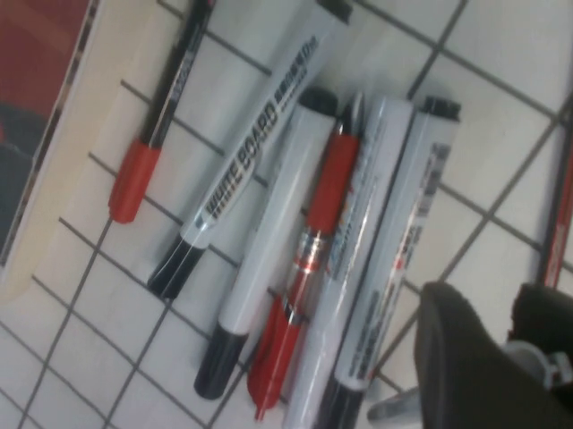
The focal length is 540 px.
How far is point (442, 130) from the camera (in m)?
0.191
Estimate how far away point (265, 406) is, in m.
0.242
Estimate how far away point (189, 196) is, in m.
0.251
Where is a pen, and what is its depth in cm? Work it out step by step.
Position in the image: (277, 343)
Endpoints: (257, 405), (362, 95)
Span in pixels = sqrt((362 - 257)^2 + (405 - 95)^2) = 327 px
Physical span ≈ 14.2 cm
Distance = focal length * physical span / span in pixels = 540 * 14.2 / 327 = 23.4 cm
